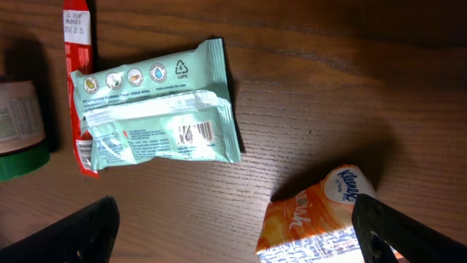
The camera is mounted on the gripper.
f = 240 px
Prompt: Looking from the gripper camera, is the orange Kleenex pack at [307, 234] or the teal packet at [177, 126] the one farther from the fingertips?
(A) the teal packet (B) the orange Kleenex pack
Response: A

Prompt: in this photo, which way does the barcode at [197, 132] have to slide to end up at the orange Kleenex pack at [307, 234]: right or left?
(A) left (B) right
Response: B

Prompt: Can you tell me whether moving the gripper 20 cm forward would leave its fingertips short of the barcode at [197, 132]?
(A) Yes (B) No
Response: B

Prompt: Tell me if the orange Kleenex pack at [307, 234] is up or down from the barcode at [197, 132] in this photo.
(A) up (B) down
Response: B

